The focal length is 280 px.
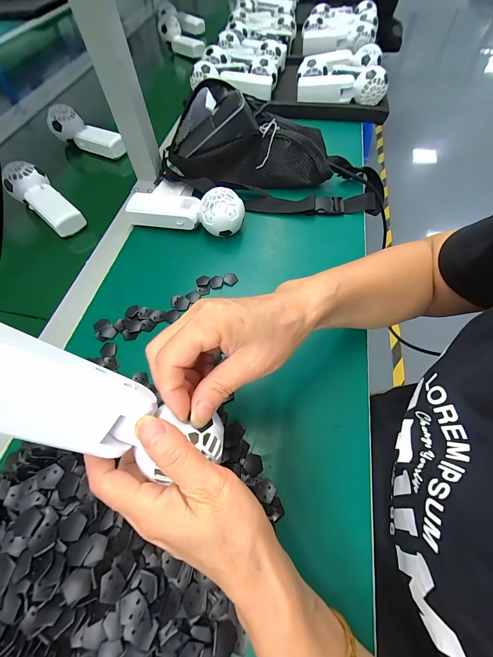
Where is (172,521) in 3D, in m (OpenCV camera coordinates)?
(-0.042, 0.109, 0.157)

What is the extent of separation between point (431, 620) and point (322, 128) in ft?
2.380

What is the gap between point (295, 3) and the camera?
97.7 cm

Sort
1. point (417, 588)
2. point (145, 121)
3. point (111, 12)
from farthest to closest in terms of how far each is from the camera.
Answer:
point (145, 121) > point (111, 12) > point (417, 588)

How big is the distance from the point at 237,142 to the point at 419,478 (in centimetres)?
47.3

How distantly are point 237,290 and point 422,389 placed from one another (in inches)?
9.15

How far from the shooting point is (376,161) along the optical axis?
191.1 centimetres

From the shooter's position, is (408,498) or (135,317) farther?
(135,317)

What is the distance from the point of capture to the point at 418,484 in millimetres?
176

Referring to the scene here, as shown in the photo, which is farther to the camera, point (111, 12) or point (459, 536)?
point (111, 12)

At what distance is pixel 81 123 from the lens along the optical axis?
558 mm

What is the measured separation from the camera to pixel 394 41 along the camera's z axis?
4.960 ft

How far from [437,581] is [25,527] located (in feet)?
0.920

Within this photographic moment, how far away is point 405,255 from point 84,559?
1.204 ft

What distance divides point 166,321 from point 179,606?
258 millimetres

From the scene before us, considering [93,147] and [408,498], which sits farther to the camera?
[93,147]

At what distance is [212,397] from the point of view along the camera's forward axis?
7.32 inches

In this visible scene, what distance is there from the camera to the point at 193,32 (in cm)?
90.9

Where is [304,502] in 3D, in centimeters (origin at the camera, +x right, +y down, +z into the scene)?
(5.2, 15.4, 24.8)

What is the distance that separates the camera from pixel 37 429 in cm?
14.5

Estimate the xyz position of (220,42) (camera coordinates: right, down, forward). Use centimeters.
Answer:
(-6.3, -68.6, 66.8)

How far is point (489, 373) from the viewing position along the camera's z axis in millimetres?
173

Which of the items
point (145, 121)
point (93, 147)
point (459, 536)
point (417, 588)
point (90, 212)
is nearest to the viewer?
point (459, 536)
